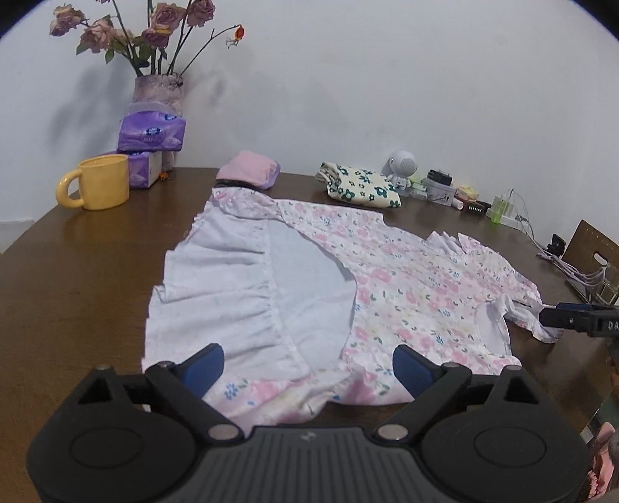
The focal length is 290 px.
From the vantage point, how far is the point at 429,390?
2.99 inches

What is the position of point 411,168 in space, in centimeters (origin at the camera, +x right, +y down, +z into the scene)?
(29.7, -31.9, 75.5)

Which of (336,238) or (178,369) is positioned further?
(336,238)

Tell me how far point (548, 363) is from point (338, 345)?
267mm

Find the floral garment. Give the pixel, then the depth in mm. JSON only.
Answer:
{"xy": [406, 279], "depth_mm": 315}

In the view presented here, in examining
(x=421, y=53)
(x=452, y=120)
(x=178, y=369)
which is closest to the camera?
(x=178, y=369)

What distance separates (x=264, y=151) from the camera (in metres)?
0.717

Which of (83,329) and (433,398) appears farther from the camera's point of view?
(83,329)

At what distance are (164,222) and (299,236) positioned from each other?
0.192 m

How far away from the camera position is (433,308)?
0.955ft

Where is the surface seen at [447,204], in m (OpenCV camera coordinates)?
(0.450, -0.240, 0.837)

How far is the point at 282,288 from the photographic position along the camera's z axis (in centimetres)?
27.1

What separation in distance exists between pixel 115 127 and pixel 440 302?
2.767ft

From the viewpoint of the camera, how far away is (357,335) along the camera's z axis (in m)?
0.231

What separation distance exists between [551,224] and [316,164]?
1.351 m

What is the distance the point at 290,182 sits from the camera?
0.643m

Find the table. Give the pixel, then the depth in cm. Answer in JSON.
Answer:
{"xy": [97, 279], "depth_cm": 23.3}

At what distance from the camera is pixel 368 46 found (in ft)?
1.962

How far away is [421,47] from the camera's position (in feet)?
2.008
